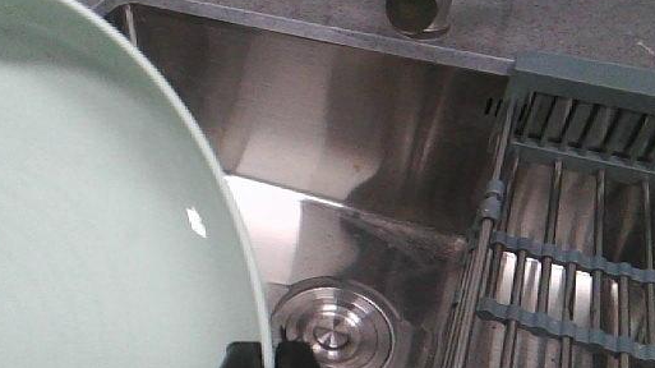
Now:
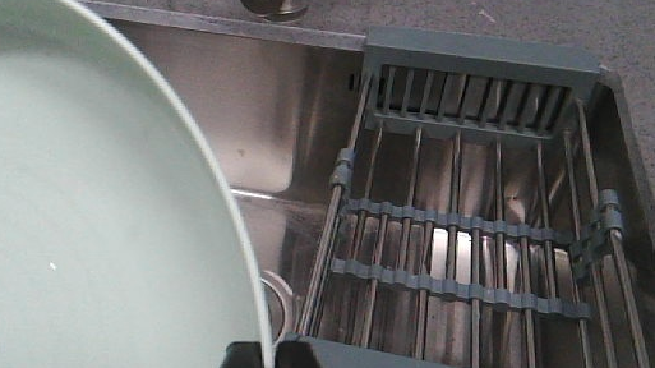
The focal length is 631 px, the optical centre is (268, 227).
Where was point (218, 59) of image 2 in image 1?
[350, 73]
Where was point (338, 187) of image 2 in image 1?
[489, 221]
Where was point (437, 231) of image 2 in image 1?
[579, 274]
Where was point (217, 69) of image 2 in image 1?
[347, 83]
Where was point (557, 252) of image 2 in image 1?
out of view
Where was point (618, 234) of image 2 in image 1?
out of view
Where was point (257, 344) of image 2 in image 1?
on the gripper
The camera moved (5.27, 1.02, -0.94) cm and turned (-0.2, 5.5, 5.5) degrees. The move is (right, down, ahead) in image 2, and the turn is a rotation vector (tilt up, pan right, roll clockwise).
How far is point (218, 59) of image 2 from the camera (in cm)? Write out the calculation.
Match in image 1: (350, 73)
Lens distortion: small
With the camera's turn undone = (350, 73) rotated by (0.2, -5.5, -5.5) degrees = (274, 67)
Parallax in x = 274 − 218 = 56 px
Pixels from centre = 274 − 268 = 6 px
Depth = (focal length × move right − pixels from centre × move ahead) ÷ parallax = (631 × 5.27 − 6 × (-0.94)) ÷ 56 = (3325.37 − (-5.64)) ÷ 56 = 3331.01 ÷ 56 = 59.5 cm
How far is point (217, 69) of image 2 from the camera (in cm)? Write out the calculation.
Match in image 1: (347, 83)
Lens distortion: small
With the camera's turn undone = (347, 83) rotated by (0.2, -5.5, -5.5) degrees = (272, 78)
Parallax in x = 272 − 217 = 55 px
Pixels from centre = 272 − 268 = 4 px
Depth = (focal length × move right − pixels from centre × move ahead) ÷ parallax = (631 × 5.27 − 4 × (-0.94)) ÷ 55 = (3325.37 − (-3.76)) ÷ 55 = 3329.13 ÷ 55 = 60.5 cm
